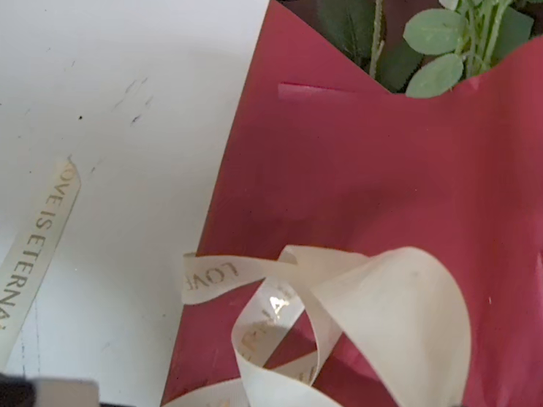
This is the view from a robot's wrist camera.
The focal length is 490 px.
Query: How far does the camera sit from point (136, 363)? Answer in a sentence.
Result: It's about 13.1 in away.
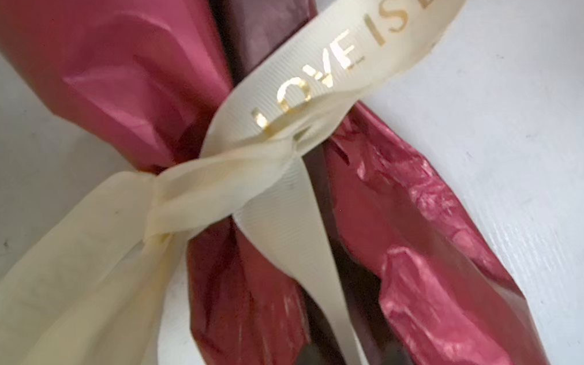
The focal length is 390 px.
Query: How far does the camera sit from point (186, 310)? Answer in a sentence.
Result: It's about 6.1 in away.
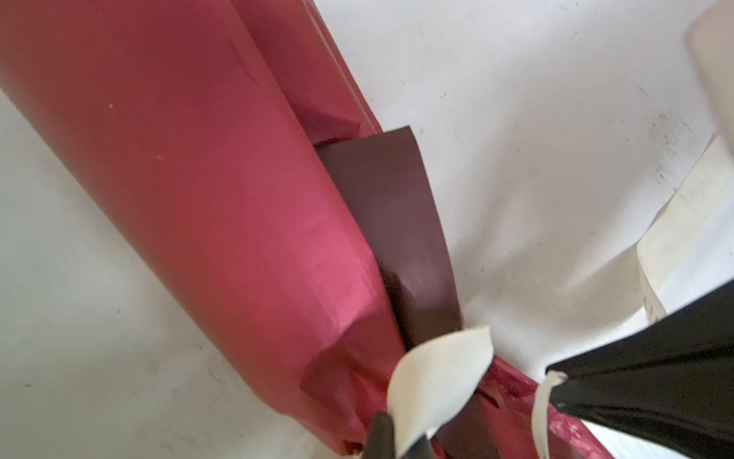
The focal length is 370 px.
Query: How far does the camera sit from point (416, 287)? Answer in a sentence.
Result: It's about 4.8 in away.
